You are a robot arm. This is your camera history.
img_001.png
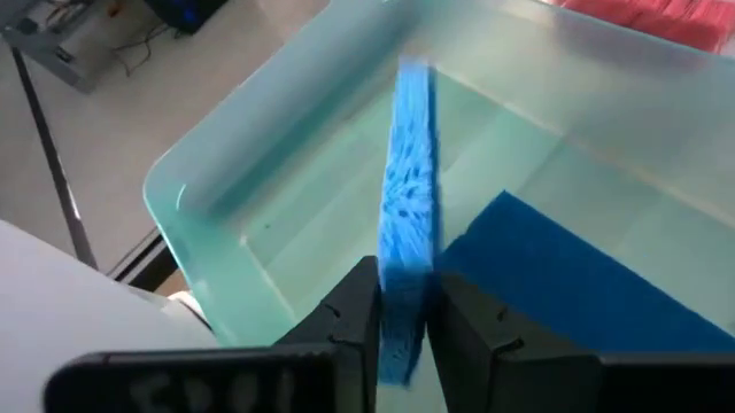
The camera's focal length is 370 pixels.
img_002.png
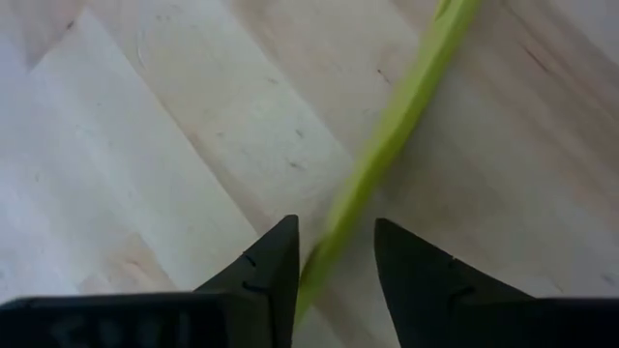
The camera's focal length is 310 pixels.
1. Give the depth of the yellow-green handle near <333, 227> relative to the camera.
approximately 10.6 cm
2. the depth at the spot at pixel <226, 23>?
approximately 12.3 cm
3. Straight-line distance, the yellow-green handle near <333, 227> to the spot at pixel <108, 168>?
approximately 10.4 cm
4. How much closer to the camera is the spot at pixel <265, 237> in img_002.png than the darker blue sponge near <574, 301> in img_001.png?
6.2 cm
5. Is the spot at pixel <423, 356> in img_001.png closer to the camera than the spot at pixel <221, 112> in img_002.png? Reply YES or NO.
NO
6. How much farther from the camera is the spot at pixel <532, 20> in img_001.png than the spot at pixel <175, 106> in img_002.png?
3.5 cm
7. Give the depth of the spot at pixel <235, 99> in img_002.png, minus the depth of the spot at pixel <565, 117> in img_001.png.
-6.6 cm
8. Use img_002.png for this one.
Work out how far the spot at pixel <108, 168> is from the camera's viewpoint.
approximately 13.7 cm
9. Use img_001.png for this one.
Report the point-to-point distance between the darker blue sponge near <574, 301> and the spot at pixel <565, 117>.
approximately 9.5 cm
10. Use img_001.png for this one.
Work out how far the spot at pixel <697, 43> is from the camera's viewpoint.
approximately 13.7 cm
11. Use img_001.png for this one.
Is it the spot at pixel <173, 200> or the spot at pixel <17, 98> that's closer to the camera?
the spot at pixel <173, 200>
